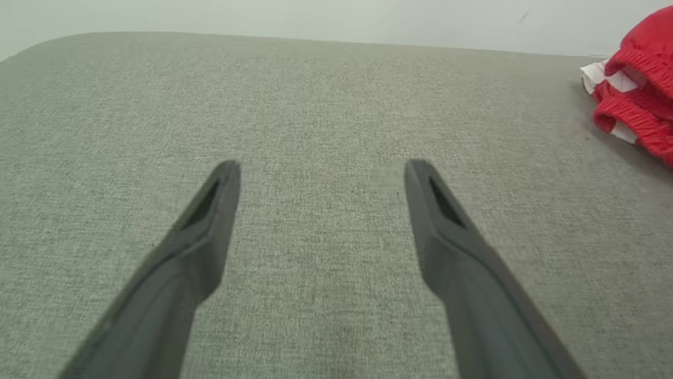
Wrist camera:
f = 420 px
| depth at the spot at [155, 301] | 2.7 in |
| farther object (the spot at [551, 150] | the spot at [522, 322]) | the spot at [551, 150] |
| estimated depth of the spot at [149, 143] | 9.7 in |
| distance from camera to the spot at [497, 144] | 10.6 in |
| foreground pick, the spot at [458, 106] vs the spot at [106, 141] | the spot at [106, 141] |
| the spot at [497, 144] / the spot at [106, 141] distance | 9.7 in |
